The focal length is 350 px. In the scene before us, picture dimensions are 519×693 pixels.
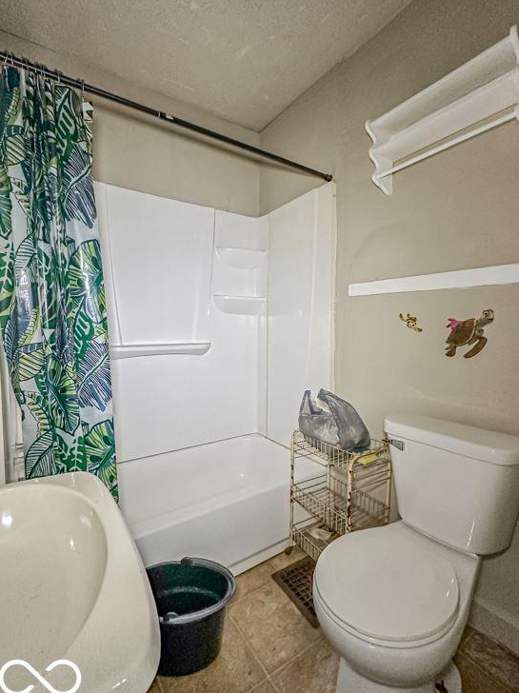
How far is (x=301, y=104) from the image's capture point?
6.90 feet

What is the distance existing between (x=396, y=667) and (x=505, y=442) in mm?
723

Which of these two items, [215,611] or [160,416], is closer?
[215,611]

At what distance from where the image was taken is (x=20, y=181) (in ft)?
4.24

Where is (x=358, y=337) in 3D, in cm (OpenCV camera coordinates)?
(51, -5, 179)

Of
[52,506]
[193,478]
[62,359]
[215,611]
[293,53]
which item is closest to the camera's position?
[52,506]

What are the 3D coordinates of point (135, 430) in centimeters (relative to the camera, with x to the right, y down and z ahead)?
(-73, 50, 204)

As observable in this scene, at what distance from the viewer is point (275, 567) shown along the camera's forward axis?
67.9 inches

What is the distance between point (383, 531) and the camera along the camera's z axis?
127cm

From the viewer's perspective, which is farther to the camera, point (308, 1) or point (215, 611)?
point (308, 1)

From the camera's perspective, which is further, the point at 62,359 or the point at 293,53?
the point at 293,53

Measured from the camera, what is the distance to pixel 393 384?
1632mm

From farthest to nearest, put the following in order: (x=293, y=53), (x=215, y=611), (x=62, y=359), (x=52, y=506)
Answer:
(x=293, y=53)
(x=62, y=359)
(x=215, y=611)
(x=52, y=506)

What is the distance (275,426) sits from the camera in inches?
91.3

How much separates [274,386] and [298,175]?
4.43 feet

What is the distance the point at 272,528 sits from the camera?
174 cm

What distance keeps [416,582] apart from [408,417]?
0.56 m

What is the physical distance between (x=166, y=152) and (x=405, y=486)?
2.20 meters

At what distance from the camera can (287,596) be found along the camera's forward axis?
61.3 inches

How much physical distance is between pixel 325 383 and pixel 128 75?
6.73ft

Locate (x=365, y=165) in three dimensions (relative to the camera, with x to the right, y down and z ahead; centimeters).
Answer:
(53, -90, 173)

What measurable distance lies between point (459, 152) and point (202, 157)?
1525 mm

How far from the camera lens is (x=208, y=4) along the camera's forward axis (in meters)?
1.49
